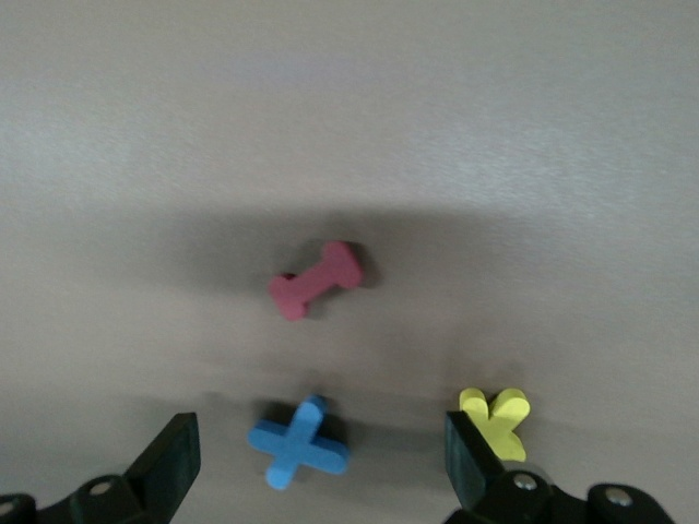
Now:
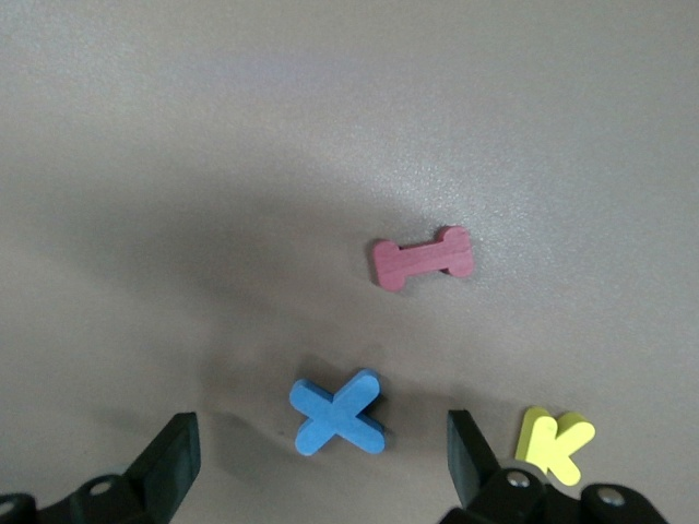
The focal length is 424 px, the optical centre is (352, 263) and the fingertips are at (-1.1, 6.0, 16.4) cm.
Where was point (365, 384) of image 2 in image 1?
[307, 412]
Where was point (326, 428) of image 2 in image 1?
[288, 461]
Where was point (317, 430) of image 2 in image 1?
[282, 465]
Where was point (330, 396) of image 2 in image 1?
[282, 431]
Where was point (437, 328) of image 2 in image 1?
[358, 338]
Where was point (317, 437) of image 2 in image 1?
[284, 470]
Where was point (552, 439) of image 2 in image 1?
[486, 420]
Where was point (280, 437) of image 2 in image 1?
[252, 478]
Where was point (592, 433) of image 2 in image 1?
[527, 408]
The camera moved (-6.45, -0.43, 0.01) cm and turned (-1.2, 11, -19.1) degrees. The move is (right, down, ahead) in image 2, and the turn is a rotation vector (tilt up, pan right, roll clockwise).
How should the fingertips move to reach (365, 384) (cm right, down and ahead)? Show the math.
Same point in image 1: (307, 412)
Lens distortion: small
Corrected for the turn = (307, 412) rotated by (1.2, -11, 19.1) degrees = (176, 372)
Disparity in x = 176 - 365 = -189 px
Pixels from centre = 176 - 352 = -176 px
Depth = (focal length * move right - pixels from centre * move ahead) / disparity = (424 * (-6.45) - (-176) * 0.01) / (-189) = (-2734.8 - (-1.76)) / (-189) = -2733.04 / (-189) = 14.5 cm
Right of the camera = (x - centre x) * depth / focal length = (365 - 352) * 14.5 / 424 = 0.4 cm
Down from the camera = (y - centre y) * depth / focal length = (384 - 263) * 14.5 / 424 = 4.1 cm
From the fingertips = (right, down, depth) - fingertips = (0.4, 4.1, 14.5) - (-1.1, 6.0, 16.4) = (1.5, -1.9, -1.9) cm
Between the fingers? no
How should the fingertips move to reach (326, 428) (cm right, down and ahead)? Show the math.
Same point in image 1: (288, 461)
Lens distortion: small
Corrected for the turn = (288, 461) rotated by (1.2, -11, 19.1) degrees = (139, 415)
Disparity in x = 139 - 326 = -187 px
Pixels from centre = 139 - 352 = -213 px
Depth = (focal length * move right - pixels from centre * move ahead) / disparity = (424 * (-6.45) - (-213) * 0.01) / (-187) = (-2734.8 - (-2.13)) / (-187) = -2732.67 / (-187) = 14.6 cm
Right of the camera = (x - centre x) * depth / focal length = (326 - 352) * 14.6 / 424 = -0.9 cm
Down from the camera = (y - centre y) * depth / focal length = (428 - 263) * 14.6 / 424 = 5.7 cm
From the fingertips = (right, down, depth) - fingertips = (-0.9, 5.7, 14.6) - (-1.1, 6.0, 16.4) = (0.2, -0.3, -1.8) cm
Between the fingers? yes
